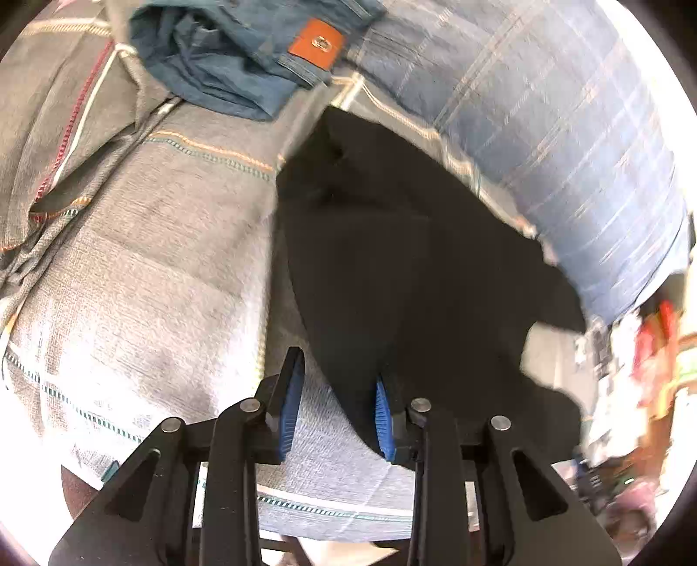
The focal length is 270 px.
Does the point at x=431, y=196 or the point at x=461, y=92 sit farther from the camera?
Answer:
the point at x=461, y=92
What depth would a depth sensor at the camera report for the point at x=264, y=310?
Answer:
6.5 in
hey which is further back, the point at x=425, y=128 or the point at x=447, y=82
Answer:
the point at x=425, y=128
